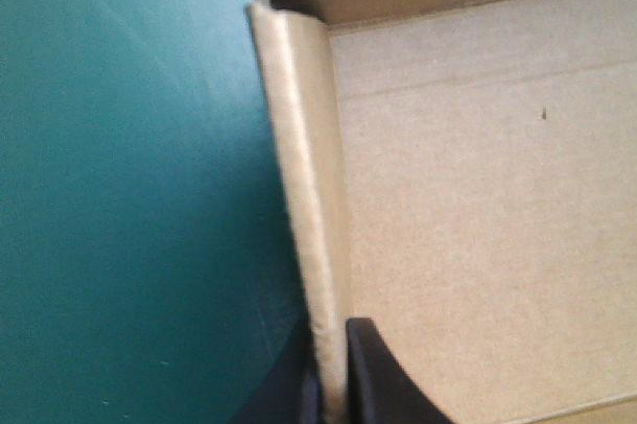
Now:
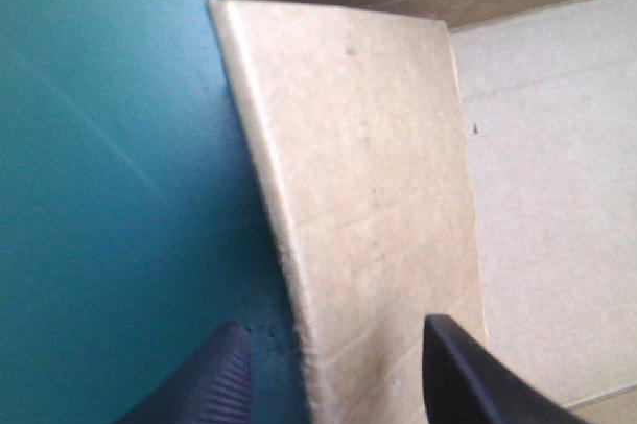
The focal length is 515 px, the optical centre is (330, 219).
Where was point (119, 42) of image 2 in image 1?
out of view
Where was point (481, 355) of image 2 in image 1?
on the gripper
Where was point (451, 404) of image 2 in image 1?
on the gripper
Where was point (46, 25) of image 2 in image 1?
out of view
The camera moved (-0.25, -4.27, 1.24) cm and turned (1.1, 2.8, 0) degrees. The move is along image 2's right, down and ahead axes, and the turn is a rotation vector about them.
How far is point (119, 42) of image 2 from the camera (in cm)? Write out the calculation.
Match in image 1: out of view, so can't triangulate
Estimated depth ≈ 19.1 cm
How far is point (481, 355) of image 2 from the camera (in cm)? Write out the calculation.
Match in image 1: it moves with the camera, so can't triangulate
Estimated depth ≈ 9.6 cm
